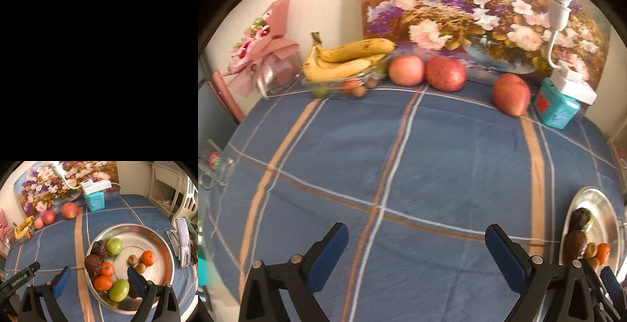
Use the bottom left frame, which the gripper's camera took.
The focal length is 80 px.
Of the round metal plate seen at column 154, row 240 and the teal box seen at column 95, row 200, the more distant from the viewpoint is the teal box.
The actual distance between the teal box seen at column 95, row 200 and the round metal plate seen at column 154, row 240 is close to 0.256 meters.
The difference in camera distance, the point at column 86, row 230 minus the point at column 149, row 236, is 0.055 meters.
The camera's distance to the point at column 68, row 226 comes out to 0.276 meters.
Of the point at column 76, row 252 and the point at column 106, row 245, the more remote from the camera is the point at column 76, row 252.
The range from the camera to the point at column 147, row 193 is 0.349 meters.
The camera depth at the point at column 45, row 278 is 0.182 meters.
